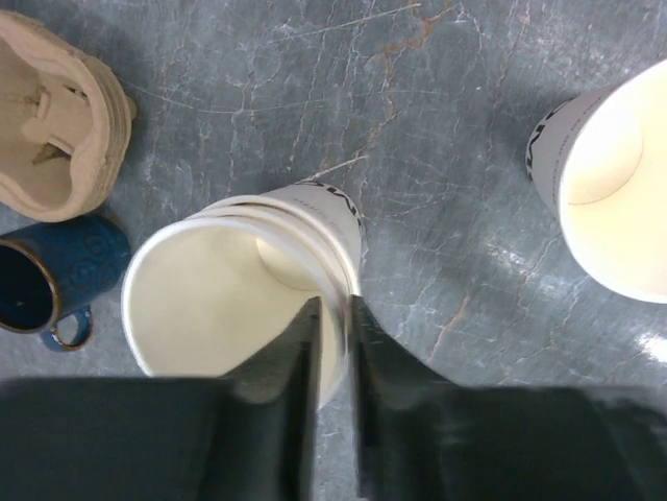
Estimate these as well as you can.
the spot at pixel 34,373 camera distance - 0.38m.
the spot at pixel 154,88 depth - 0.27m.
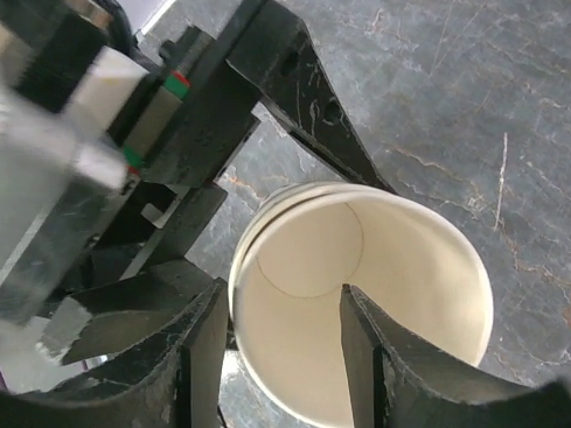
the spot at pixel 291,360 camera distance - 0.17m.
the spot at pixel 26,65 depth - 0.07m.
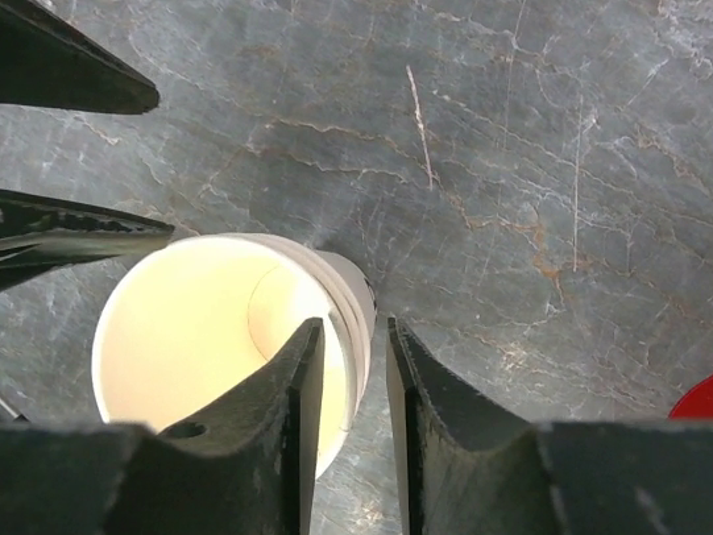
the spot at pixel 509,368 camera distance - 0.29m.
the spot at pixel 158,328 depth - 0.19m.
